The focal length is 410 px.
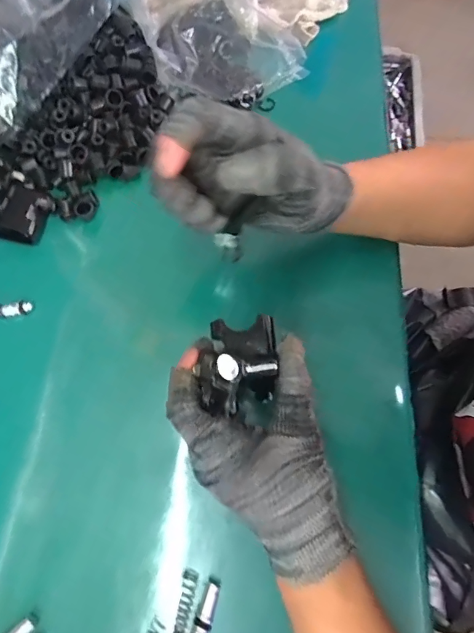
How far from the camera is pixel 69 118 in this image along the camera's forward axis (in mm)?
380

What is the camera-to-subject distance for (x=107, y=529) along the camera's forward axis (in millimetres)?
772

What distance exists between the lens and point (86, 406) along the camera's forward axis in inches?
31.47

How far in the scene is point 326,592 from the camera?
25.4 cm

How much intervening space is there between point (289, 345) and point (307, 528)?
0.103 metres

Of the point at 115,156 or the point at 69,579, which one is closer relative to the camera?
the point at 115,156

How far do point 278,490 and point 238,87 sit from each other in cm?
39.6

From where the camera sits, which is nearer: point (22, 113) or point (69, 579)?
point (22, 113)

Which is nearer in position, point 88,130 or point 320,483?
point 320,483

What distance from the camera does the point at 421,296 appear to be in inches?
20.79

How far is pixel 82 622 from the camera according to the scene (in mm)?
681

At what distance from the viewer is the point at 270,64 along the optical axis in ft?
1.488

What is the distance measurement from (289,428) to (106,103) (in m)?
0.356

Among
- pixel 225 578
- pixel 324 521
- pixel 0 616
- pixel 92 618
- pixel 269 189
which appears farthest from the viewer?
pixel 92 618

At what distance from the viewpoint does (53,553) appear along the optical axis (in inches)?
27.96

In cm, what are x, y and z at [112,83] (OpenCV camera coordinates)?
(-13.1, -24.4, 39.1)

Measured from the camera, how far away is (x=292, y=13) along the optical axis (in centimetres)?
46.7

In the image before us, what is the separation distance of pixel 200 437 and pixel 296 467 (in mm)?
57

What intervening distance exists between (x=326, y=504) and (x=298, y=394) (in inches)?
2.48

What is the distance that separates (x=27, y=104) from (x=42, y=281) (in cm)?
35.9

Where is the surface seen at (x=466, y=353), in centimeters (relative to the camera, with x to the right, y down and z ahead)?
(24.9, 3.6, 48.6)

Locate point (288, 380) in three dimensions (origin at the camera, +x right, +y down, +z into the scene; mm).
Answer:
(29, 37, 254)

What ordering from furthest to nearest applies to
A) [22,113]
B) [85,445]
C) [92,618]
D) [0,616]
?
[85,445]
[92,618]
[0,616]
[22,113]
